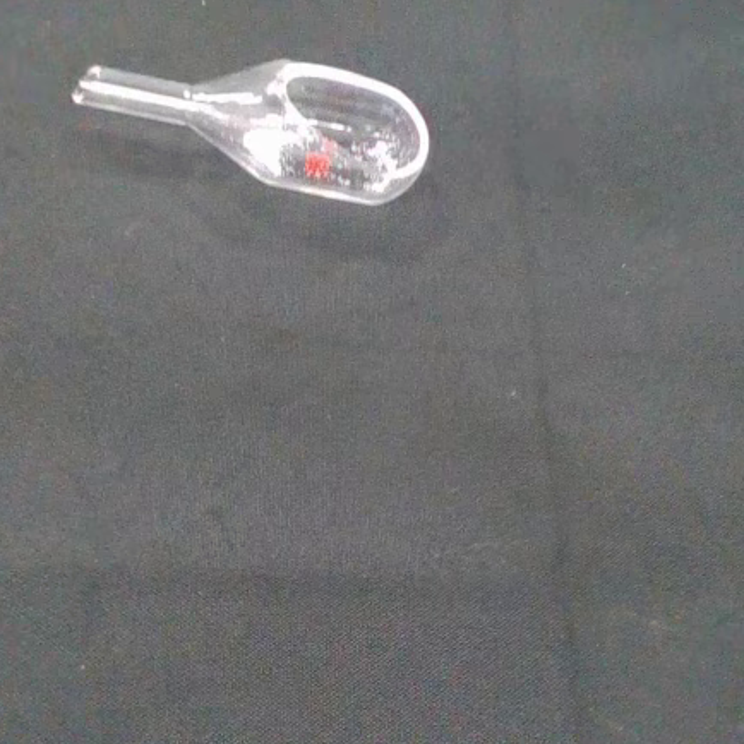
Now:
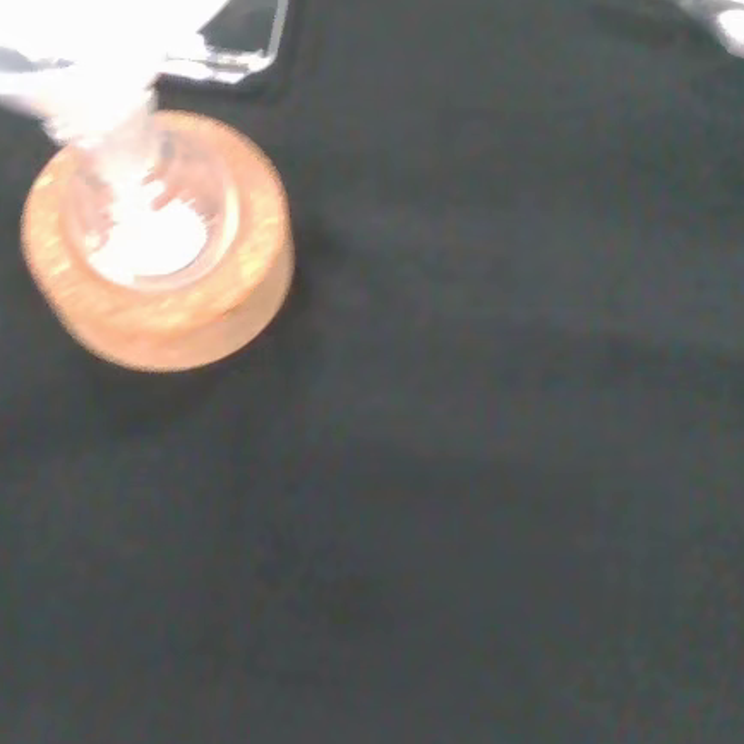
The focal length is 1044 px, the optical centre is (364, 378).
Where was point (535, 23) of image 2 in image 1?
[13, 163]
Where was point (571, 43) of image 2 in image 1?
[58, 186]
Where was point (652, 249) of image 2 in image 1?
[150, 444]
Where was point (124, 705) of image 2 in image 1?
out of view
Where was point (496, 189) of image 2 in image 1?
out of view
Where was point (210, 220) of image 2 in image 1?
out of view
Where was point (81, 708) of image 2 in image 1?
out of view
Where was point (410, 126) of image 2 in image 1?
out of view
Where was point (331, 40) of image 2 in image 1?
out of view
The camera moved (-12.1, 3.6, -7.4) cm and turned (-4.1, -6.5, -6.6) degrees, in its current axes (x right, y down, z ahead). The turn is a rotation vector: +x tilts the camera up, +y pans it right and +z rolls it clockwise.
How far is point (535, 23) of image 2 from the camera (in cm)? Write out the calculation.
Same point in image 1: (13, 163)
Lens distortion: small
Without the rotation = (13, 163) rotated by (4.1, 6.5, 6.6) degrees = (166, 60)
Shift in x = 166 - 535 = -369 px
Pixels from centre = 166 - 364 = -198 px
Depth = (focal length * move right - pixels from centre * move ahead) / shift = (1044 * (-12.1) - (-198) * (-7.4)) / (-369) = (-12632.4 - 1465.2) / (-369) = -14097.6 / (-369) = 38.2 cm
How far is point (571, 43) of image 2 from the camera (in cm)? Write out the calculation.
Same point in image 1: (58, 186)
Lens distortion: small
Without the rotation = (58, 186) rotated by (4.1, 6.5, 6.6) degrees = (207, 86)
Shift in x = 207 - 571 = -364 px
Pixels from centre = 207 - 364 = -157 px
Depth = (focal length * move right - pixels from centre * move ahead) / shift = (1044 * (-12.1) - (-157) * (-7.4)) / (-364) = (-12632.4 - 1161.8) / (-364) = -13794.2 / (-364) = 37.9 cm
